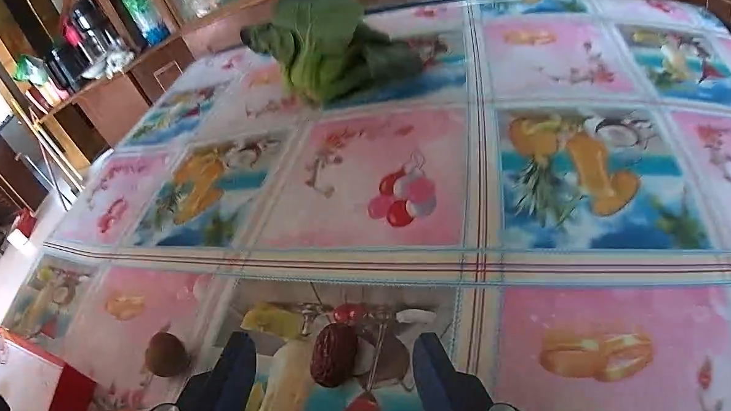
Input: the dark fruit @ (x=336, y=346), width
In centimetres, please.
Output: 1.9 cm
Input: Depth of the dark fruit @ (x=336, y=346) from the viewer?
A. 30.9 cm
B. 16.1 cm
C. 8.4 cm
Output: B
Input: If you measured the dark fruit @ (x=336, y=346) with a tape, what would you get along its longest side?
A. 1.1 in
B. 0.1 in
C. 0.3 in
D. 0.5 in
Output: A
